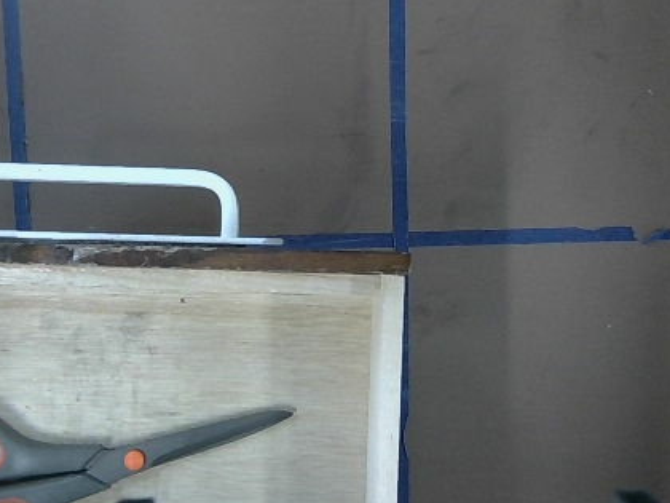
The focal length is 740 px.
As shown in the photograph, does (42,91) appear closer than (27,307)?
No

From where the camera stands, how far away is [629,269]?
49.3 cm

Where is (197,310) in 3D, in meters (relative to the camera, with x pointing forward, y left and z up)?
(0.374, 0.070, -0.030)

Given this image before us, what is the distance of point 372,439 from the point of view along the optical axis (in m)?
0.371

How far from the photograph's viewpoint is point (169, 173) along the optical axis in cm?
33.9

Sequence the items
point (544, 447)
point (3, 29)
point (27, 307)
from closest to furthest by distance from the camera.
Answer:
point (27, 307) < point (3, 29) < point (544, 447)

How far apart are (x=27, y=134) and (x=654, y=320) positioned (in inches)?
16.95

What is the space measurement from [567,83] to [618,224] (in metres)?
0.099

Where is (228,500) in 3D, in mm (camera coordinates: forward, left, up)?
(378, 54, -127)

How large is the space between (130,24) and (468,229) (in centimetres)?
25.4

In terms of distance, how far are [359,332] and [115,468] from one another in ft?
0.457

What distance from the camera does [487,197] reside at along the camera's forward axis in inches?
19.06

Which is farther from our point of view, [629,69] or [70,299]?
[629,69]

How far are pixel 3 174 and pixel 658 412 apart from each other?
0.434 meters

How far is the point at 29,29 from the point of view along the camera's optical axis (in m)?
0.461

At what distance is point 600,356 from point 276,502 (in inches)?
9.78

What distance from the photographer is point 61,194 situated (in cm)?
47.7

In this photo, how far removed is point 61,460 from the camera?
368 millimetres

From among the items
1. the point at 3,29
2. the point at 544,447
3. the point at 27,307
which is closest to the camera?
the point at 27,307

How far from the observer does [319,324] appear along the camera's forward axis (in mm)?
377

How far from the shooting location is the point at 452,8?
0.467 meters

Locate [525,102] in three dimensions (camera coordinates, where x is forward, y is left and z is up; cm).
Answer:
(47.7, -12.3, 9.6)

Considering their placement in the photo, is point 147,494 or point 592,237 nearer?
point 147,494
